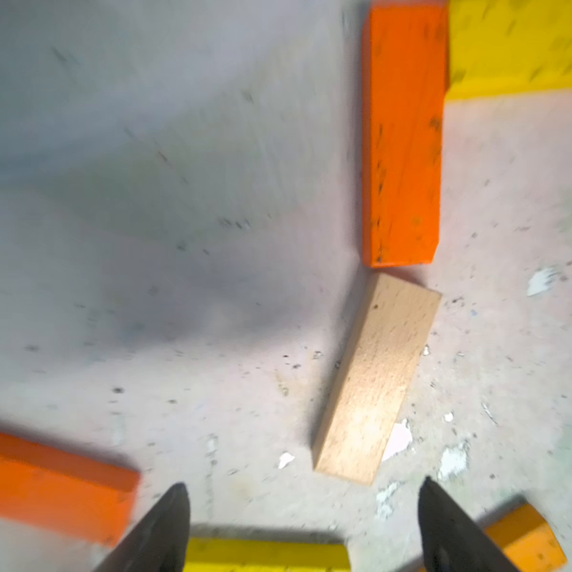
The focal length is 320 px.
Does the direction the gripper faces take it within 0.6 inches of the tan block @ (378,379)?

no

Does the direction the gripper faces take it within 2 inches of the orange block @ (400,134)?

no

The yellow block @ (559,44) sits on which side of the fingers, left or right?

right

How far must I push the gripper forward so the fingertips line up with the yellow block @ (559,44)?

3.2 inches

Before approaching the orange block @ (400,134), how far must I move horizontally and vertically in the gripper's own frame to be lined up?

1.4 inches to the right, 3.4 inches up

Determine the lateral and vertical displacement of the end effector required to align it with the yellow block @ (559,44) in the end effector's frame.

3.6 inches to the right, 4.5 inches up

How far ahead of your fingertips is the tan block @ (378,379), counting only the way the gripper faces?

1.8 inches

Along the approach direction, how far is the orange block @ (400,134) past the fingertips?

2.7 inches

